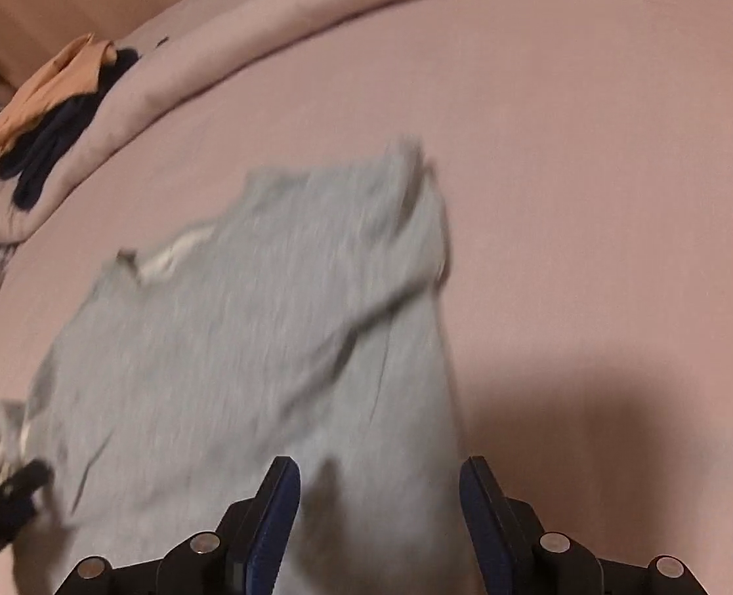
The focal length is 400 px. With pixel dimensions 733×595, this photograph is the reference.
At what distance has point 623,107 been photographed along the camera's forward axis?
0.161m

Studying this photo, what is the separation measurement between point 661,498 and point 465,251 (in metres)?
0.113

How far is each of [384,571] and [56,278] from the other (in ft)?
1.512

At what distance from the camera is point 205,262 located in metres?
0.210

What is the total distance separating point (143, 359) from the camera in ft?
0.640

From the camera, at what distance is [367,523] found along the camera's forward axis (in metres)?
0.111

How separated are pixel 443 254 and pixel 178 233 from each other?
183mm

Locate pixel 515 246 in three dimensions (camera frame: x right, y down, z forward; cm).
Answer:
(5.6, -2.0, 14.6)

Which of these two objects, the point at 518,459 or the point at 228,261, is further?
the point at 228,261

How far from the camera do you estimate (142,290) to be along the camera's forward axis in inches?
9.19

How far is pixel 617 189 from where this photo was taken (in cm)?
14.0

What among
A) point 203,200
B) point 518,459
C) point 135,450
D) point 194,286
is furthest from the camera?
point 203,200

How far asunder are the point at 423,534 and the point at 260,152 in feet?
0.829

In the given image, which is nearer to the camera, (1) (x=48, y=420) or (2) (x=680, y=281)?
(2) (x=680, y=281)

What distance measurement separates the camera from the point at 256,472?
133 mm

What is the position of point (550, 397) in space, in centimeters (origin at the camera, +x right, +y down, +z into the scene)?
(5.7, 3.0, 11.4)

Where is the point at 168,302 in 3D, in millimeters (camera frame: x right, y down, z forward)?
(-111, 0, 208)

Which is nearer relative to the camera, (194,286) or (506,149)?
(506,149)

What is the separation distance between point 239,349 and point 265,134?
0.185 m

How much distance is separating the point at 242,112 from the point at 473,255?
0.272 meters

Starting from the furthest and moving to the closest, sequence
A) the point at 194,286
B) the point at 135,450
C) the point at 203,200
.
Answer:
1. the point at 203,200
2. the point at 194,286
3. the point at 135,450

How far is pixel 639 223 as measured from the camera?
0.423ft

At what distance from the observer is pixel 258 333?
0.533 feet
